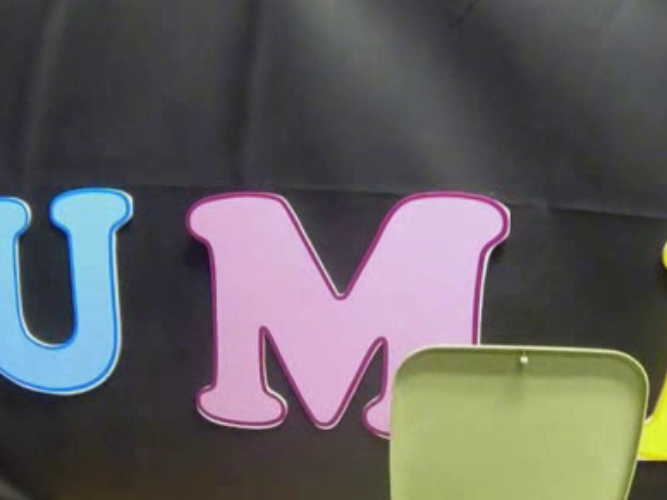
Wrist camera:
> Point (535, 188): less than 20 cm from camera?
no
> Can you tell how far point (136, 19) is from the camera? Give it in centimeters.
roughly 63.3 cm
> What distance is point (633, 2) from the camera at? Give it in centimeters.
roughly 49.2 cm
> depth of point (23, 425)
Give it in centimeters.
roughly 72.2 cm
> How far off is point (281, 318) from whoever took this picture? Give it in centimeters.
roughly 59.3 cm
